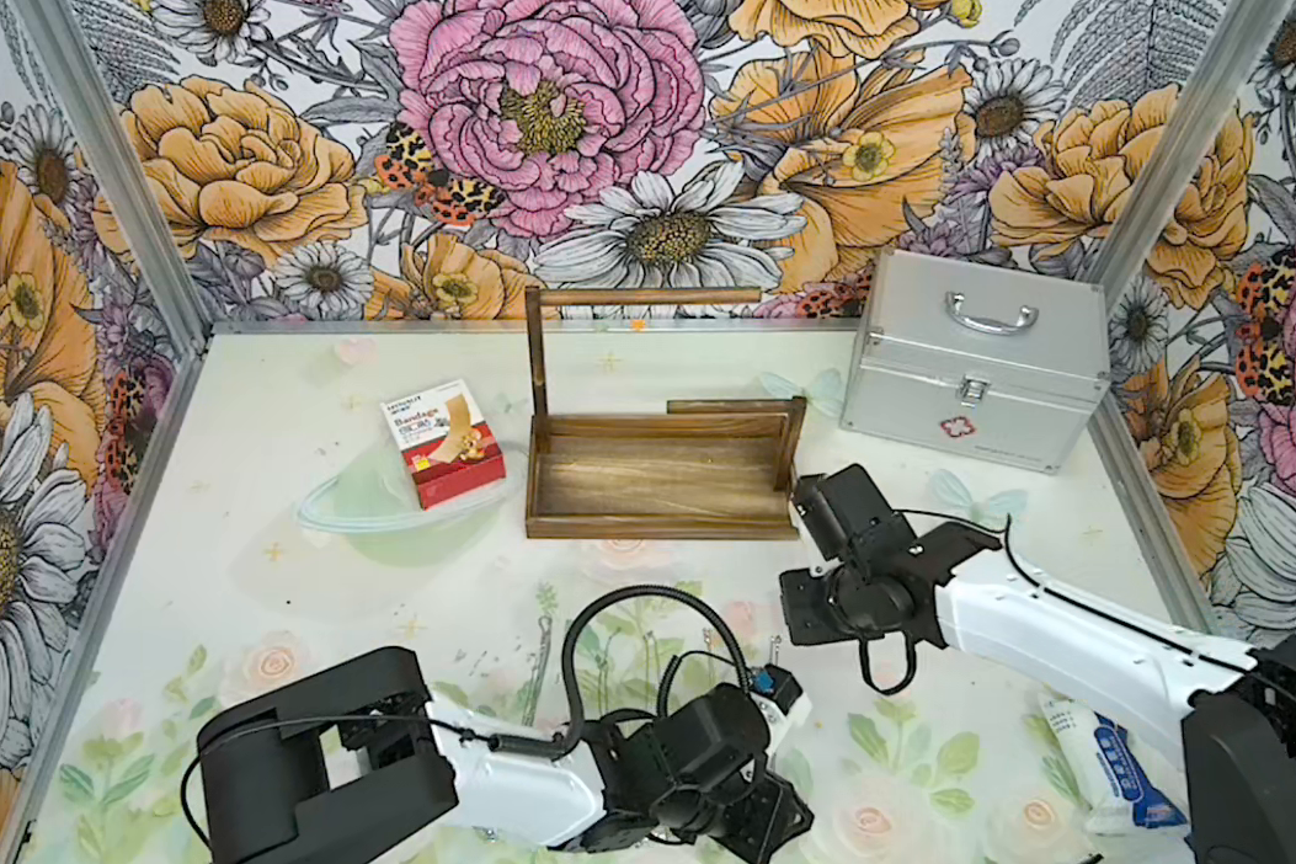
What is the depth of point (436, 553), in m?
1.027
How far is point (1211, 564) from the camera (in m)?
1.034
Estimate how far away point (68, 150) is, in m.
1.000
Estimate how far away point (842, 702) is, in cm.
92.5
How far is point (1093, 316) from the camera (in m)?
1.029
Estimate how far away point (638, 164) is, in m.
1.088
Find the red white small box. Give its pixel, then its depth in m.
(449, 452), 1.057 m
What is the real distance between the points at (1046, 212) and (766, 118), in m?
0.389
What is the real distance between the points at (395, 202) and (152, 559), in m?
0.494
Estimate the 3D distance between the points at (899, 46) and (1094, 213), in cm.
36.9
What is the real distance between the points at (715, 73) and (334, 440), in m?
0.606
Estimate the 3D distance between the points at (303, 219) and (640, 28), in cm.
47.5
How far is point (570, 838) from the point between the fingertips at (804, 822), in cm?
28.5
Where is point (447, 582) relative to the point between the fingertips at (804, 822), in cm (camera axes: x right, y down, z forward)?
-34.5, -17.4, 19.7
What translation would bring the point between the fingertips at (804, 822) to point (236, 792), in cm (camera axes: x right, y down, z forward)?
-36.3, -16.6, -34.0
